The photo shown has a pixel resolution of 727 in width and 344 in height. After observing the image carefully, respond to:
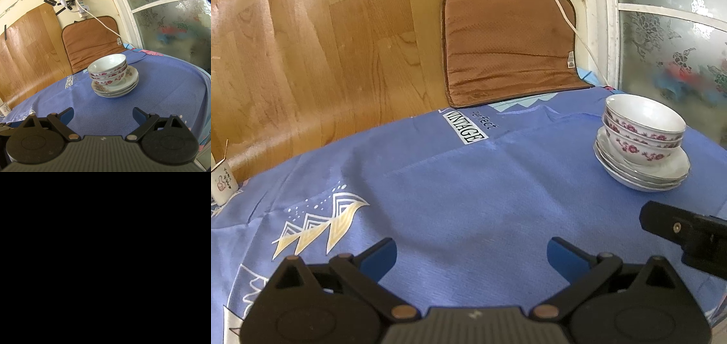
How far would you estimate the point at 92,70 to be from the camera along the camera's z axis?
228mm

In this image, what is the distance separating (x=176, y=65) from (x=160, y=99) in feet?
0.461

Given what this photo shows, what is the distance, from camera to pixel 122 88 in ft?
0.632

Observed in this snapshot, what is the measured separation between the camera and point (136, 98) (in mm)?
197

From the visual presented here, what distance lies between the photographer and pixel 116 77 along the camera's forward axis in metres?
0.193

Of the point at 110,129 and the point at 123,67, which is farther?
the point at 123,67

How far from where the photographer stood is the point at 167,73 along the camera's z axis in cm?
22.0

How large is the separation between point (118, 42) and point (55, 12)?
0.491 metres

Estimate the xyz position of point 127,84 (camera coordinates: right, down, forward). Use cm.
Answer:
(5.0, 0.1, 19.4)

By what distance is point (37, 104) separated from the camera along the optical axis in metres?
0.349

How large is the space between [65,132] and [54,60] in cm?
61.6

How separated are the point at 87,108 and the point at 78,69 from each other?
15.70 inches

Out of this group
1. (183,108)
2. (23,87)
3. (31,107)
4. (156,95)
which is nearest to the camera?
(183,108)

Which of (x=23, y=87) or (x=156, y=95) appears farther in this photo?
(x=23, y=87)

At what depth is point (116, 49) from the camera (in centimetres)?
63.3

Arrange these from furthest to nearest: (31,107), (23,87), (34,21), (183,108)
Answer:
(23,87), (34,21), (31,107), (183,108)

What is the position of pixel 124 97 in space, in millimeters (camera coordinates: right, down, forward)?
(48, 28, 209)

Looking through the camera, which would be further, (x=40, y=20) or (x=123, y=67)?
(x=40, y=20)

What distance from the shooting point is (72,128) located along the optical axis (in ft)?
0.593

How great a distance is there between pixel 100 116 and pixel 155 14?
0.552 m

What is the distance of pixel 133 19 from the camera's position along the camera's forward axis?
54.4 cm

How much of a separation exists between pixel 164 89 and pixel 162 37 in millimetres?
421

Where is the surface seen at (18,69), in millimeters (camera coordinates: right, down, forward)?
(-589, -105, 496)
